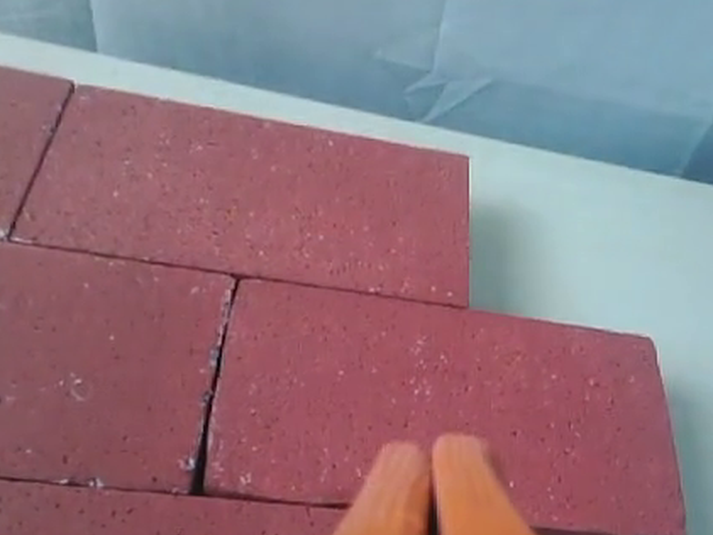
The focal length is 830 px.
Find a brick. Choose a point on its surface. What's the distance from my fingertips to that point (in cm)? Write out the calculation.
Where the fingertips would meet: pixel (436, 503), depth: about 12.0 cm
Brick: pixel (149, 180), depth: about 45.6 cm
Ahead = object depth - fingertip depth = 45.6 - 12.0 = 33.6 cm
Right of the fingertips: about -15.7 cm
Down from the fingertips: about -8.7 cm
Total distance = sqrt(ahead^2 + right^2 + down^2) = sqrt(33.6^2 + (-15.7)^2 + (-8.7)^2) = 38.1 cm
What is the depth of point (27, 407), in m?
0.370
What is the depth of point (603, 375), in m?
0.452
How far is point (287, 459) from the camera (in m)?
0.383
